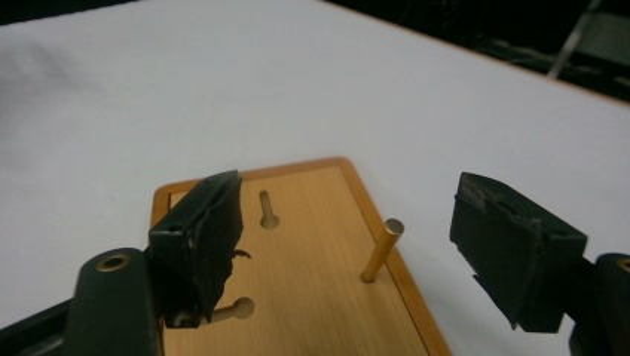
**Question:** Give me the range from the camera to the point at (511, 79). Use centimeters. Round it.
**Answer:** 34 cm

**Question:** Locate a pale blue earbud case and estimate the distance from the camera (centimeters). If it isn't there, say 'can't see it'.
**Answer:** can't see it

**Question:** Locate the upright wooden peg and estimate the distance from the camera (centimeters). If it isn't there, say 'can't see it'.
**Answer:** (382, 249), 13 cm

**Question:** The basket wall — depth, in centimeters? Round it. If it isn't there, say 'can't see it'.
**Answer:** can't see it

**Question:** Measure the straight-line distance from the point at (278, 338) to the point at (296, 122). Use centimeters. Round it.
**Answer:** 18 cm

